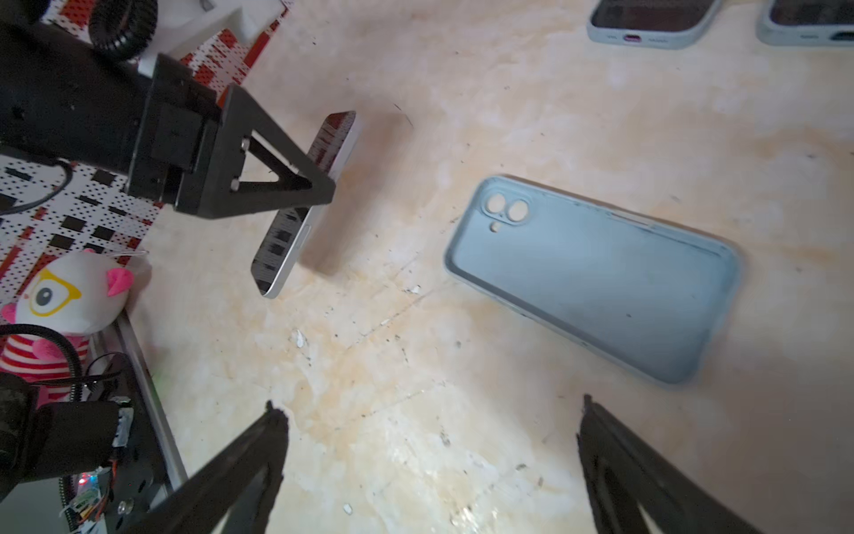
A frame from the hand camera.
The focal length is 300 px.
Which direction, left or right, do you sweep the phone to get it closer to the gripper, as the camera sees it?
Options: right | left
right
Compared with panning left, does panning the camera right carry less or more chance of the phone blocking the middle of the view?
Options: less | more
less
